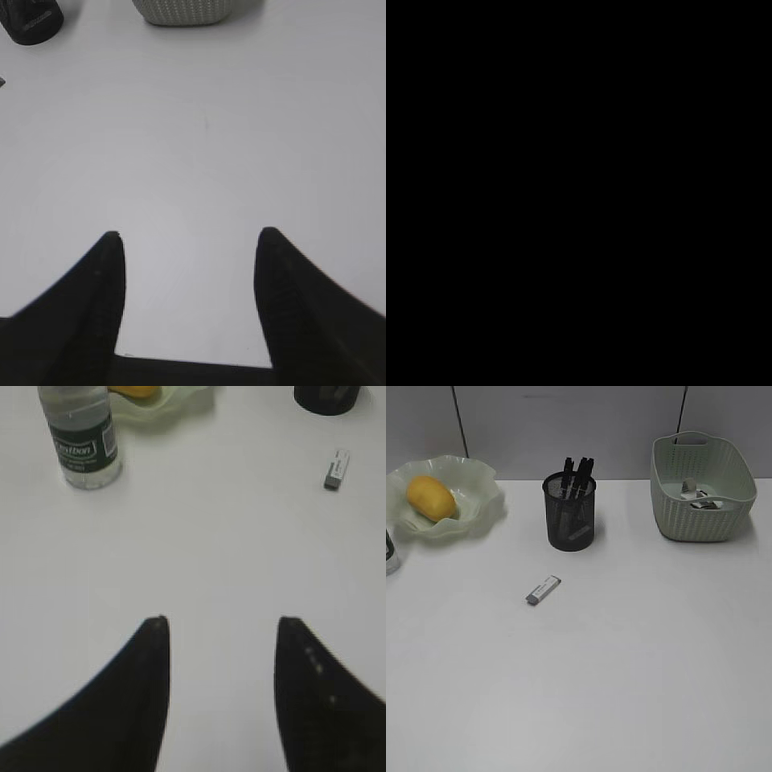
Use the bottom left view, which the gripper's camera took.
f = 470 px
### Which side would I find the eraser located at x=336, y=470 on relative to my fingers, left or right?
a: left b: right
b

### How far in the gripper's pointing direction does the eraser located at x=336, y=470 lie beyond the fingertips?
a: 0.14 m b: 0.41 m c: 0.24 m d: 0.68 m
b

